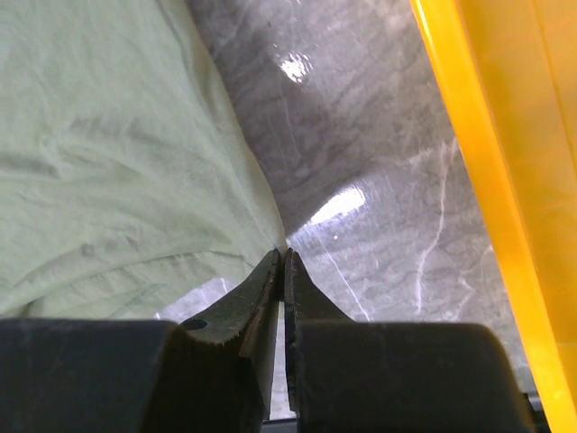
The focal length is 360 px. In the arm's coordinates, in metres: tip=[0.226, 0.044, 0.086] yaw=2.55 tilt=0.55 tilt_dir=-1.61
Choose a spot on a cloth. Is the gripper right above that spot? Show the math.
Cloth: pixel (137, 198)
Where the gripper would land: (328, 195)
Offset right in the image ≈ -0.137 m
Offset up in the image ≈ -0.013 m
Image right, in the arm's axes = (cos(yaw), sin(yaw)) = (cos(2.55), sin(2.55)) = (-0.830, 0.558)
Image up, in the arm's axes = (-sin(yaw), cos(yaw)) = (-0.558, -0.830)
Move = offset right * image right + offset up * image up = -0.137 * (-0.830, 0.558) + (-0.013) * (-0.558, -0.830) = (0.121, -0.066) m
Goal = tip + move = (0.226, 0.044) + (0.121, -0.066) = (0.347, -0.022) m
Length of the move = sqrt(0.121^2 + (-0.066)^2) = 0.138 m
Lined up (within 0.02 m)? 0.138 >= 0.02, so no
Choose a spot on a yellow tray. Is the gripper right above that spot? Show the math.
Yellow tray: pixel (503, 54)
Where the gripper would land: (328, 195)
Offset right in the image ≈ 0.081 m
Offset up in the image ≈ 0.080 m
Image right, in the arm's axes = (cos(yaw), sin(yaw)) = (cos(2.55), sin(2.55)) = (-0.830, 0.558)
Image up, in the arm's axes = (-sin(yaw), cos(yaw)) = (-0.558, -0.830)
Move = offset right * image right + offset up * image up = 0.081 * (-0.830, 0.558) + 0.080 * (-0.558, -0.830) = (-0.112, -0.021) m
Goal = tip + move = (0.226, 0.044) + (-0.112, -0.021) = (0.114, 0.023) m
Length of the move = sqrt((-0.112)^2 + (-0.021)^2) = 0.114 m
Lined up (within 0.02 m)? 0.114 >= 0.02, so no
